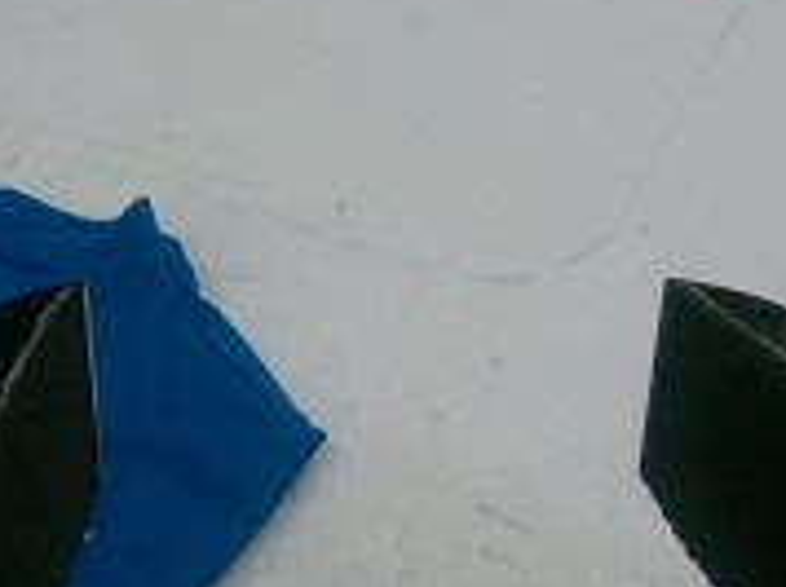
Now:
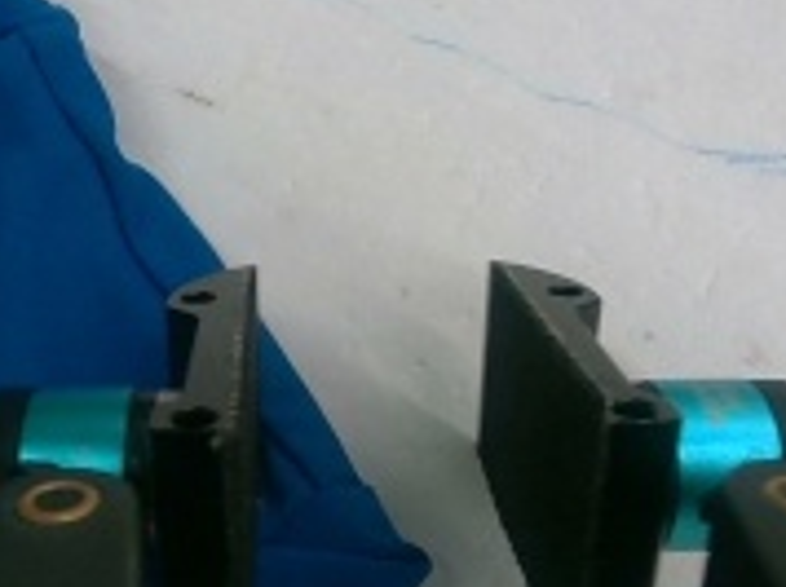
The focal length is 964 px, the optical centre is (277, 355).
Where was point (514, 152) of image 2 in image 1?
[389, 288]
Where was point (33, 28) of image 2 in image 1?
[162, 244]
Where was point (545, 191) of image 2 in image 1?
[402, 303]
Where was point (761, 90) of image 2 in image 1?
[512, 251]
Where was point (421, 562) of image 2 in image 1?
[326, 440]
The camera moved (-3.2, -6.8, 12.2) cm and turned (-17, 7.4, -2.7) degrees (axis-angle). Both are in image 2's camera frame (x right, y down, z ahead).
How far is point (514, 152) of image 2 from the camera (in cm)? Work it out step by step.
Same point in image 1: (389, 288)
Lens distortion: small
With the camera's turn undone = (389, 288) rotated by (17, -7.4, 2.7) degrees = (277, -10)
Disparity in x = 277 - 514 = -237 px
Pixels from centre = 277 - 277 = 0 px
Depth = (focal length · move right - pixels from centre · move ahead) / disparity = (964 · (-3.2) - 0 · 12.2) / (-237) = (-3084.8 - 0) / (-237) = -3084.8 / (-237) = 13.0 cm
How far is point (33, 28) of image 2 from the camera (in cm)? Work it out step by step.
Same point in image 1: (162, 244)
Lens distortion: small
With the camera's turn undone = (162, 244) rotated by (17, -7.4, 2.7) degrees = (30, -82)
Disparity in y = -82 - 28 = -110 px
Pixels from centre = -82 - 355 = -437 px
Depth = (focal length · move down - pixels from centre · move ahead) / disparity = (964 · (-6.8) - (-437) · 12.2) / (-110) = (-6555.2 - (-5331.4)) / (-110) = -1223.8 / (-110) = 11.1 cm
